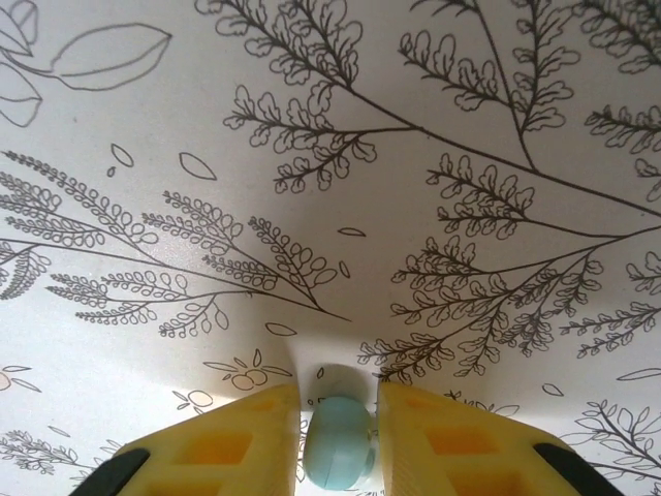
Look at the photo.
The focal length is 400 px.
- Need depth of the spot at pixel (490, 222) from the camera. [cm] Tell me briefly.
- It's about 7.1 cm away.
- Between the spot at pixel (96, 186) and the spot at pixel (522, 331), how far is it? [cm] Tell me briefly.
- Just about 8.6 cm.
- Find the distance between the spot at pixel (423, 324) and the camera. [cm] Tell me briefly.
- It's roughly 8.2 cm from the lens.
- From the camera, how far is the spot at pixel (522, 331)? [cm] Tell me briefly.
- Roughly 8.1 cm from the viewpoint.
